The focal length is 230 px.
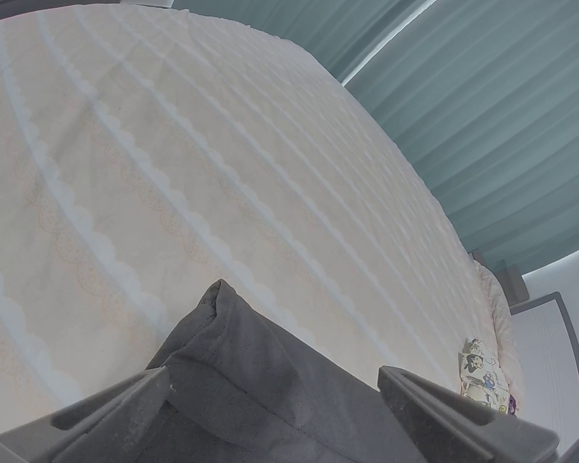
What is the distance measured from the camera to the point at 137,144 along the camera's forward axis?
19.2cm

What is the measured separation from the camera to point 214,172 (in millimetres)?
236

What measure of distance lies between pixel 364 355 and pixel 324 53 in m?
1.548

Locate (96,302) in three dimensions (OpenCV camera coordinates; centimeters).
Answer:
(-12.5, 4.3, 11.4)

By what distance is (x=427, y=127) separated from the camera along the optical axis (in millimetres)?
1188

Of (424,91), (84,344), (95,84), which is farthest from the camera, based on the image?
(424,91)

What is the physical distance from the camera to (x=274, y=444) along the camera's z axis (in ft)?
0.404

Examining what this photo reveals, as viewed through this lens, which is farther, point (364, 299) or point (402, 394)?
point (364, 299)

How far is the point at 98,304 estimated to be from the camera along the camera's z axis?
115 mm

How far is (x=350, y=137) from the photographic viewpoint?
0.597 m

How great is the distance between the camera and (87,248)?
0.126 meters

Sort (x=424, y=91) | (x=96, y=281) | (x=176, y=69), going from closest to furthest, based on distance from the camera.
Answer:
(x=96, y=281), (x=176, y=69), (x=424, y=91)

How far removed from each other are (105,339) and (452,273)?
2.873ft

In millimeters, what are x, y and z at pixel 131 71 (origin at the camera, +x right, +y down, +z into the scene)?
(-205, -223, 235)

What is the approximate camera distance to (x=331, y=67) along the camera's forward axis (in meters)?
1.232

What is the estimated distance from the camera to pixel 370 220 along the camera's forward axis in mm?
416

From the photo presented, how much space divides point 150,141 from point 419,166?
1.497m

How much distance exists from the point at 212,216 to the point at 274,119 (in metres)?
0.256

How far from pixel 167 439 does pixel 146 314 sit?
83mm

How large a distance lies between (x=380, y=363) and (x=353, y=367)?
0.186 ft

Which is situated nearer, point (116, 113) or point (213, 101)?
point (116, 113)

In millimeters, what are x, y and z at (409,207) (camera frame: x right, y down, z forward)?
(353, -77, 640)

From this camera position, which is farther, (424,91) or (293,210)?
(424,91)
